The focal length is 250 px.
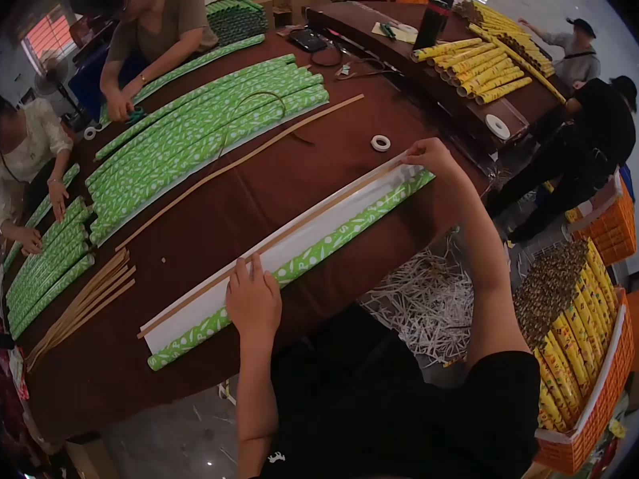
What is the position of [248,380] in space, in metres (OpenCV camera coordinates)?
(-0.106, 0.212, 0.314)

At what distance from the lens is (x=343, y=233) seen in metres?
0.421

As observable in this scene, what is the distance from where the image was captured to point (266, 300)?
0.358 m

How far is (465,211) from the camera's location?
1.194 ft

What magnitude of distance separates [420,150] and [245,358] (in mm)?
484

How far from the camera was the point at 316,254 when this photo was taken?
0.411m

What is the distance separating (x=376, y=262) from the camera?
42.8 cm

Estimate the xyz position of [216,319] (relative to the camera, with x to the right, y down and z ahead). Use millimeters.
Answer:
(-169, 131, 363)

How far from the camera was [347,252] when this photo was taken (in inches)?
16.64

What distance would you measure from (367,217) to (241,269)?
236mm

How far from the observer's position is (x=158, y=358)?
1.089 ft

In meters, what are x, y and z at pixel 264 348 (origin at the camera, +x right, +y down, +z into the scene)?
(-0.082, 0.163, 0.335)

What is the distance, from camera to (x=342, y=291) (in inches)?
16.37

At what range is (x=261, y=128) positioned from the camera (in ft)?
1.688
